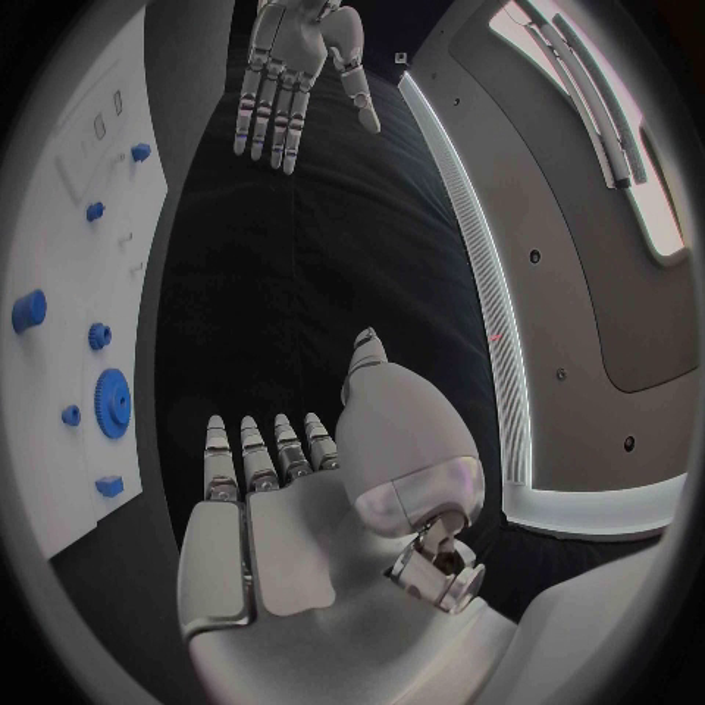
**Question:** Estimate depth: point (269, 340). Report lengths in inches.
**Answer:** Roughly 20.5in

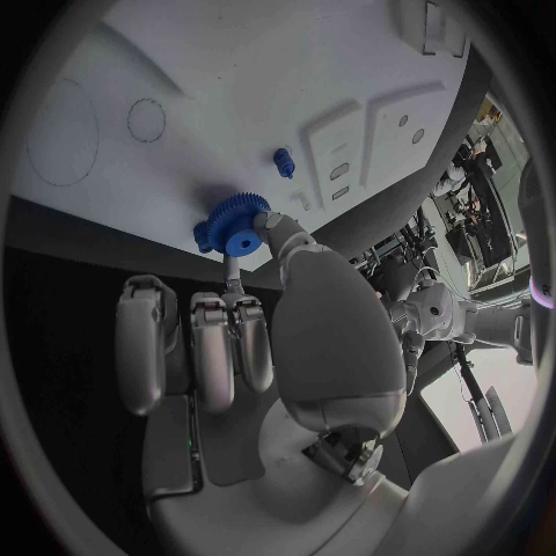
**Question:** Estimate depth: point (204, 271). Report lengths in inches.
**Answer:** Roughly 9.3in

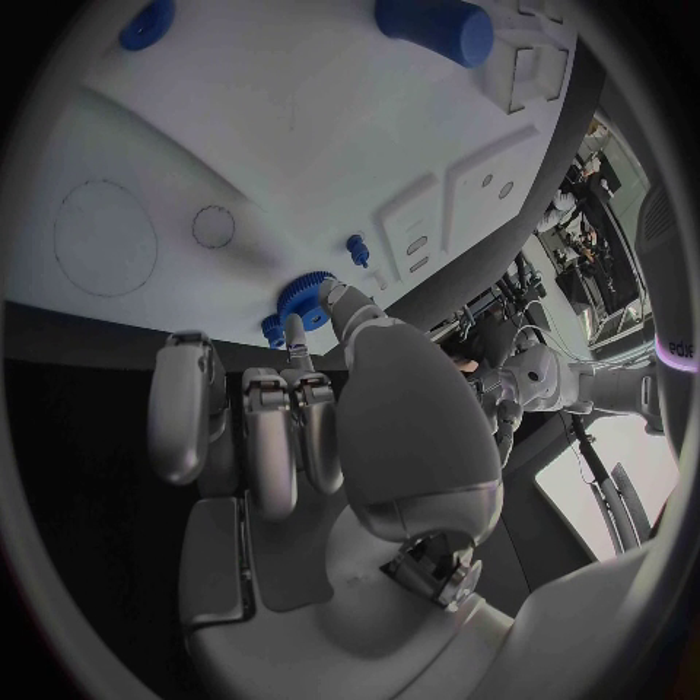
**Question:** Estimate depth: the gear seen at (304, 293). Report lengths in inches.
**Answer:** Roughly 5.9in

